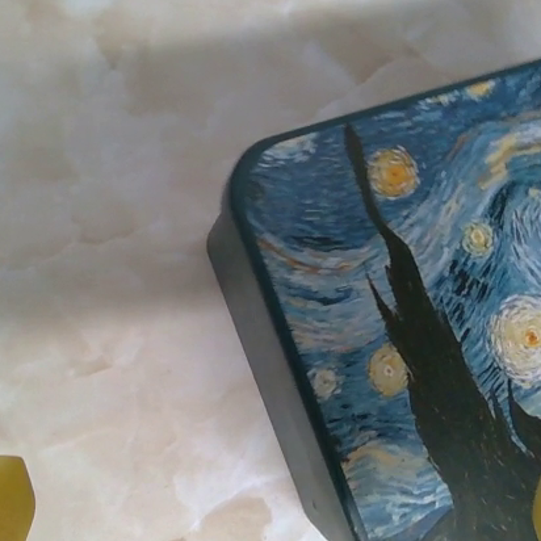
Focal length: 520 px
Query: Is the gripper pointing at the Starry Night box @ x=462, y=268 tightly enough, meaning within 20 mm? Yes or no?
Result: No.
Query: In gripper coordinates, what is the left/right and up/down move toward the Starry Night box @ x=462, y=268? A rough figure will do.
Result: 2 in right, then 1 in up.
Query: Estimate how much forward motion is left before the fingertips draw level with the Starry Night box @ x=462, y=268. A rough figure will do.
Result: 2 in.
